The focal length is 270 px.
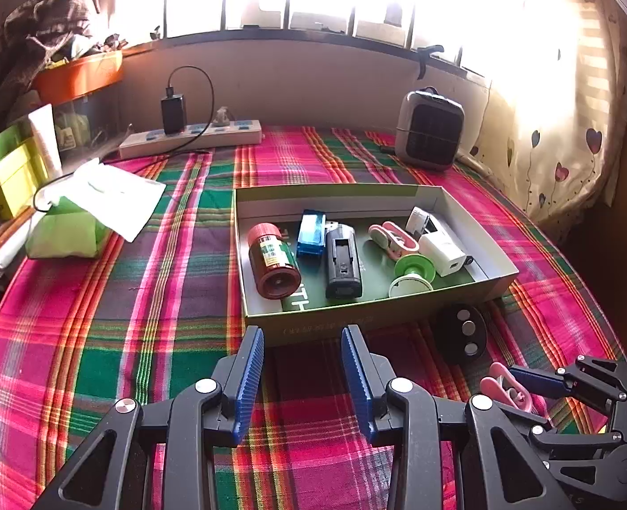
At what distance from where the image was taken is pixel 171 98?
14.11 inches

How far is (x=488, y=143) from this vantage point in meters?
0.562

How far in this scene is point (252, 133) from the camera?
42.0 cm

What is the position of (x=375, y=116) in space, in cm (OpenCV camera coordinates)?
(14.8, -32.4, 57.3)

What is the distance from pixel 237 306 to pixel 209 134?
337mm

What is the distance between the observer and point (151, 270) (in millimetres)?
203

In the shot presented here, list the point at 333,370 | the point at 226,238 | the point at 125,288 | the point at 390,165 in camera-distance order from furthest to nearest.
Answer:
1. the point at 390,165
2. the point at 226,238
3. the point at 125,288
4. the point at 333,370

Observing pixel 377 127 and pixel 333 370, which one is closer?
pixel 333 370

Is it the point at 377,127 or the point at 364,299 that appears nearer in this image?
the point at 364,299

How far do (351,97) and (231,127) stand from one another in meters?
0.291

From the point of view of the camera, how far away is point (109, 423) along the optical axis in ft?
0.162

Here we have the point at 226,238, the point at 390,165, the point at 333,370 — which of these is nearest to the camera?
the point at 333,370

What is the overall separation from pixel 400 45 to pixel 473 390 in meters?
0.674

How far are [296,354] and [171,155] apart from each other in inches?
15.17

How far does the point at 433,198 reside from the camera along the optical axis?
1.016 feet

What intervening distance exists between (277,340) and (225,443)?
0.100 meters

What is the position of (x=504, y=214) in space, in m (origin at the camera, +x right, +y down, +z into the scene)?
(0.319, -0.069, 0.372)

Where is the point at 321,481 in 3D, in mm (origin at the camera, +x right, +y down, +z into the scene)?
(6, 119, 108)

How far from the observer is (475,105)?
53.8cm

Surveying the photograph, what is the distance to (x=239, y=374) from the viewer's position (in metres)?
0.082

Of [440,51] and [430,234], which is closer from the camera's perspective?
[430,234]

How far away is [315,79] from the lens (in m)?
0.514

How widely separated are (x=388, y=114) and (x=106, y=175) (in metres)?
0.583
